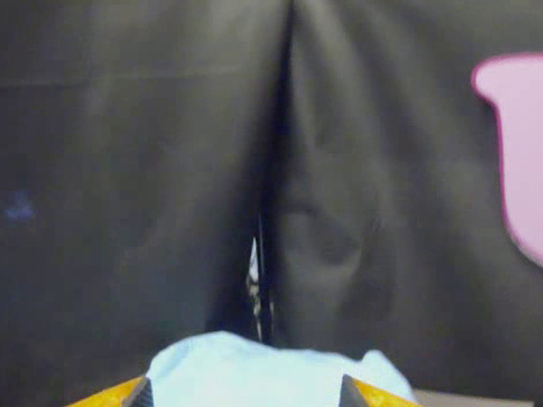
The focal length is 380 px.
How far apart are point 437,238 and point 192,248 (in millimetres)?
313

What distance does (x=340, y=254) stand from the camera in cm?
52.5

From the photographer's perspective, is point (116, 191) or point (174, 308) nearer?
point (116, 191)

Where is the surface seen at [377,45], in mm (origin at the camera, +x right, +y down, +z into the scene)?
(141, -243, 456)

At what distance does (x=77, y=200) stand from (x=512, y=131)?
18.69 inches

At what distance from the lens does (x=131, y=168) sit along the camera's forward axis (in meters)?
0.36

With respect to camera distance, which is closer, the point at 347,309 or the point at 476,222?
the point at 476,222

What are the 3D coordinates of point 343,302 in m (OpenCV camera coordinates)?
(0.105, 0.162, 0.524)

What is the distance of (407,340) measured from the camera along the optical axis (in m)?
0.51

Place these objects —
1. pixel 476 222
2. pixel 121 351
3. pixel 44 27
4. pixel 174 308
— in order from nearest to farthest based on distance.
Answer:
1. pixel 44 27
2. pixel 121 351
3. pixel 174 308
4. pixel 476 222

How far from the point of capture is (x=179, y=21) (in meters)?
0.39

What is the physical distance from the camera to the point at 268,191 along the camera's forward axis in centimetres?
53.8

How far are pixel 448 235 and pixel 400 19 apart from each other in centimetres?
33.5

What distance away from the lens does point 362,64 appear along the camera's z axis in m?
0.47

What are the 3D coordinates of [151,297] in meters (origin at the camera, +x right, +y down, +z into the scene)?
(-0.126, 0.112, 0.376)

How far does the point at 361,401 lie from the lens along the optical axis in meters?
0.11

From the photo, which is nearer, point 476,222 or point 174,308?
point 174,308

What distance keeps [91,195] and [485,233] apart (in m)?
0.45

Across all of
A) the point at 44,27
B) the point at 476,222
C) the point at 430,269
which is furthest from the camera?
the point at 430,269

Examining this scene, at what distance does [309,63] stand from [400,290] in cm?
38.8

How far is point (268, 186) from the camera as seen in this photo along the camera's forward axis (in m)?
0.54

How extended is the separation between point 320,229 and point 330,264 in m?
0.06

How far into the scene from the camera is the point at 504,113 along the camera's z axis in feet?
1.24
